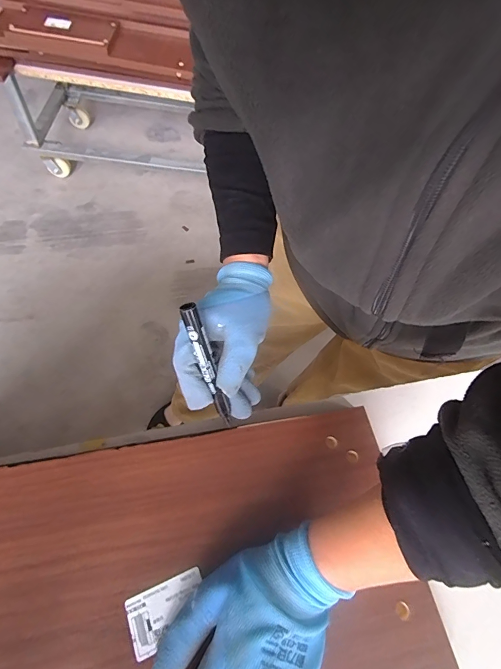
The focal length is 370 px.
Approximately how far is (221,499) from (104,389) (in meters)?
0.953

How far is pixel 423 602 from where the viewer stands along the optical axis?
31.7 cm

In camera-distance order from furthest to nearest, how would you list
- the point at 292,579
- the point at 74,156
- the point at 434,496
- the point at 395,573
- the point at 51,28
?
1. the point at 74,156
2. the point at 51,28
3. the point at 292,579
4. the point at 395,573
5. the point at 434,496

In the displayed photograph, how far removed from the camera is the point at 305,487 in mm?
344

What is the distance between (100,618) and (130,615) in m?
0.023

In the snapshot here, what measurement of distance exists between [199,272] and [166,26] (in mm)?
758

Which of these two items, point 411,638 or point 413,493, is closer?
point 413,493

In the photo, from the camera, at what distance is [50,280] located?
1.380 metres

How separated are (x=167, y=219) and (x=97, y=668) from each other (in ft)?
5.153

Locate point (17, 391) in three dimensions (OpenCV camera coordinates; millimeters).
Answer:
(-724, 175, 1137)

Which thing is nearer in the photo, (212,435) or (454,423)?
(454,423)

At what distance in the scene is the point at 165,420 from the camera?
1.114 m

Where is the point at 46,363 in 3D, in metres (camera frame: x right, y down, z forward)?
(-0.666, 0.093, 1.197)

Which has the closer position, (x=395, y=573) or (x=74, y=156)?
(x=395, y=573)

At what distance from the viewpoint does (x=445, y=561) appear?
21.2 cm

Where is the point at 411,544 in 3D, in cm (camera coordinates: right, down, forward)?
(9.8, 12.7, 22.2)

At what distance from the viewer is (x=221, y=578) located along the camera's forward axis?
0.913ft

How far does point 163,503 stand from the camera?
0.326 m

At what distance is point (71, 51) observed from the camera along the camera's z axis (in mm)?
993

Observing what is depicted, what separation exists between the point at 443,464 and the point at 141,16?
1.308 meters

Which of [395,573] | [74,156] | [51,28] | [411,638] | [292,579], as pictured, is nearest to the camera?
[395,573]

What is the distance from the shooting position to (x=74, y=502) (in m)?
0.319

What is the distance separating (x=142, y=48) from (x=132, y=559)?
124.9cm
